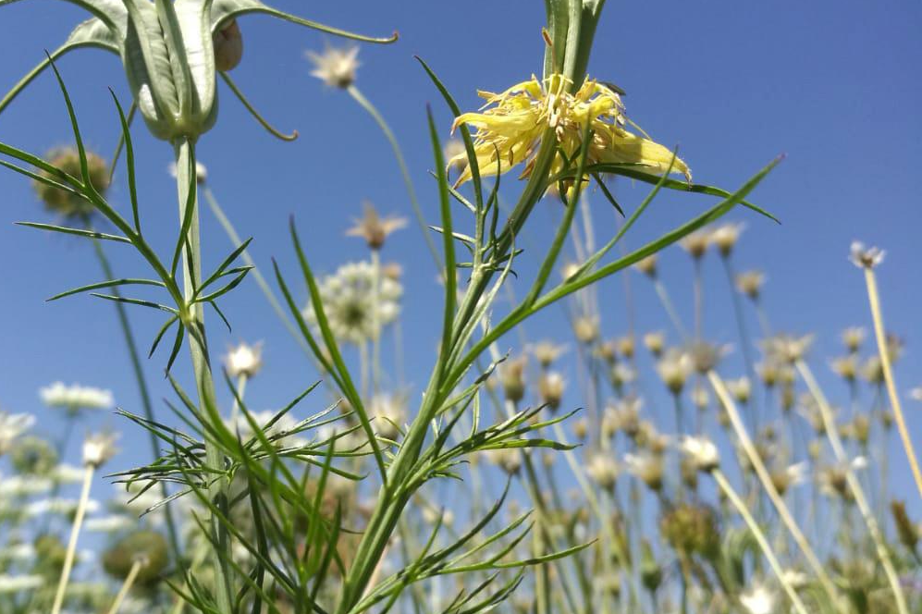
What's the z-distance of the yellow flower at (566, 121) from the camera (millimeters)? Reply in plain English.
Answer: Seen from the camera, the yellow flower at (566, 121) lies at a depth of 184 mm.
